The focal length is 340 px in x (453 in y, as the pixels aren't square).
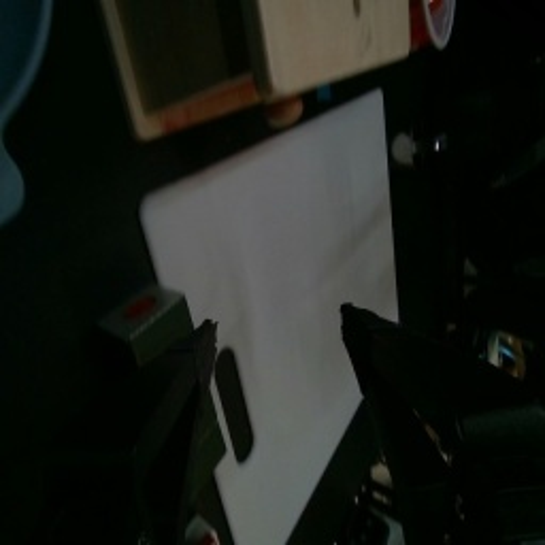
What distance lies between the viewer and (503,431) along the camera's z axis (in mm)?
71

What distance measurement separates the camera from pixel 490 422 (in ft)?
0.234

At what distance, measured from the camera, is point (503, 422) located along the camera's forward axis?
7.2cm
